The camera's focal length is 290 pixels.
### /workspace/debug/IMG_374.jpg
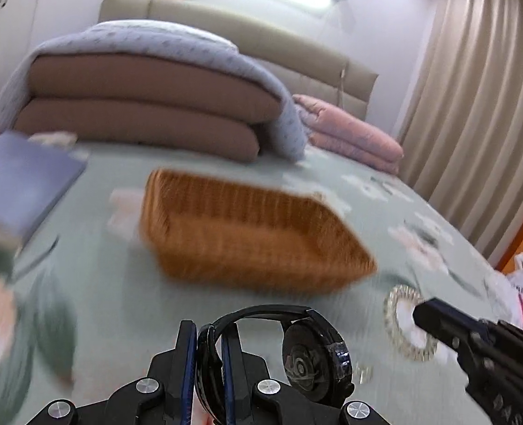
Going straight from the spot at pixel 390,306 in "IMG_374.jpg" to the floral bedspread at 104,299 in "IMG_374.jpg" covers 15.2 in.
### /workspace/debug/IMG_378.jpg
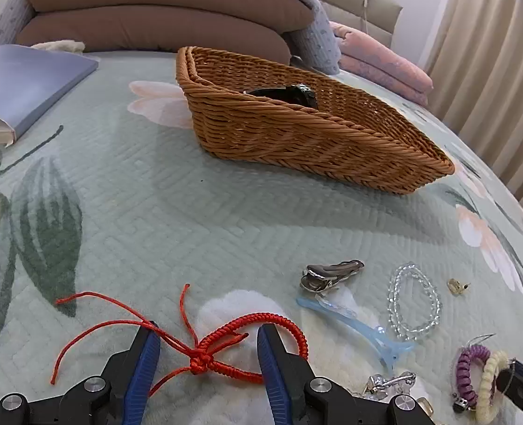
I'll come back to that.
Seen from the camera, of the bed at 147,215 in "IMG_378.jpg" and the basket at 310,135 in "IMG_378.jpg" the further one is the basket.
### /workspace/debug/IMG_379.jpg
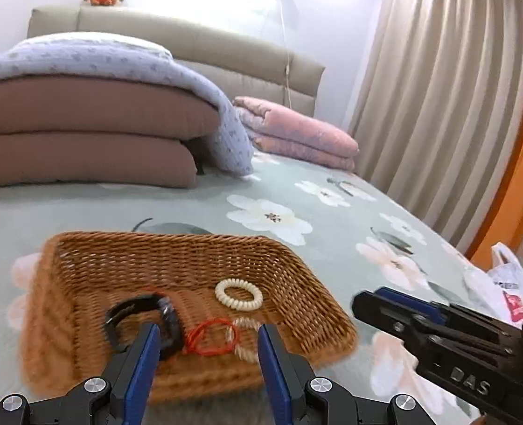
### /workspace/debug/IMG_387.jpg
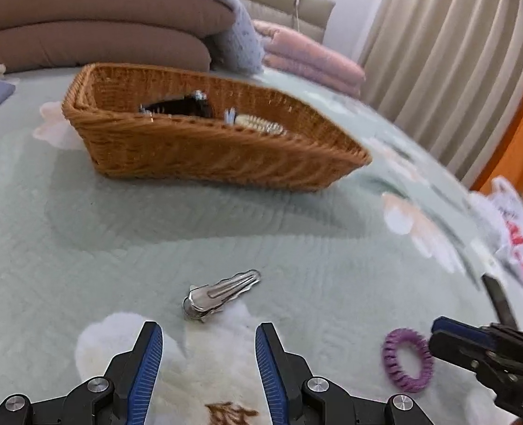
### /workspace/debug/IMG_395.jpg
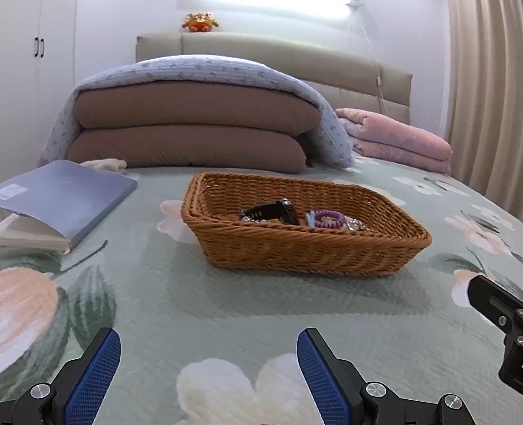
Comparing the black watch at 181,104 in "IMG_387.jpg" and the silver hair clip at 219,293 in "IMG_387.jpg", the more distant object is the black watch.
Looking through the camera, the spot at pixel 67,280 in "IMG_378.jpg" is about 4.4 in away.
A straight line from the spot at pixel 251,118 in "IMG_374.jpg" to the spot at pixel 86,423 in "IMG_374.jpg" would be 29.1 in long.
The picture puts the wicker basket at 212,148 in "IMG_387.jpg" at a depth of 8.0 in.
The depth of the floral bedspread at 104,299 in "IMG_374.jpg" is 9.2 in.
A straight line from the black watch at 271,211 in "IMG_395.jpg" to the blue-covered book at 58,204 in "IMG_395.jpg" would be 11.4 in long.
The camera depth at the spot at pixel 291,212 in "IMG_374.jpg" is 18.2 in.
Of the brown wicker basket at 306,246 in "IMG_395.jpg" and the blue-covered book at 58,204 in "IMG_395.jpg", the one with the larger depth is the blue-covered book.
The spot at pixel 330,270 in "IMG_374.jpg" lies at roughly 11.8 in from the camera.
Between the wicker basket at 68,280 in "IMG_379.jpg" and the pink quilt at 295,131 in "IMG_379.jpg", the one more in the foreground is the wicker basket.
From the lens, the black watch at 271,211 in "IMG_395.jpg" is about 13.7 in away.
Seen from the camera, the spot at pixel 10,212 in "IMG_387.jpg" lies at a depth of 5.5 in.
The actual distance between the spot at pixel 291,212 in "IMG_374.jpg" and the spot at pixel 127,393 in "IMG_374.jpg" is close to 16.2 in.
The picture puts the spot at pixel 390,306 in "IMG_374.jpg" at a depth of 15.5 in.
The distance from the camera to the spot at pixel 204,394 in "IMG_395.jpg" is 6.2 in.
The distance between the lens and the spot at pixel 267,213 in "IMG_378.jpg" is 7.6 in.
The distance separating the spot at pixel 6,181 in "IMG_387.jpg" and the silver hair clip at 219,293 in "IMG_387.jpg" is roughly 7.4 in.
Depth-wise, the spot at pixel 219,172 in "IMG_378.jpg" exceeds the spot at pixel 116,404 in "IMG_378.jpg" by 6.2 in.
